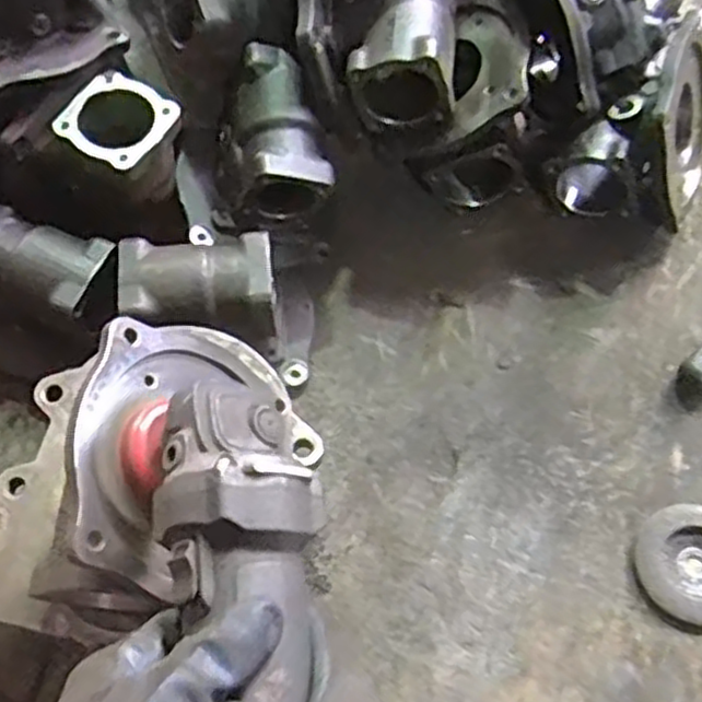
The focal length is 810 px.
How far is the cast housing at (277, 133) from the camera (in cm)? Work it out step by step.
Edges: (251, 42), (301, 218)
True span ≈ 15.8 cm
Apparent span = √((301 - 251)² + (218 - 42)²) = 183 px
Distance from the camera = focal length · true span / apparent span = 810 · 15.8 / 183 = 69.9 cm
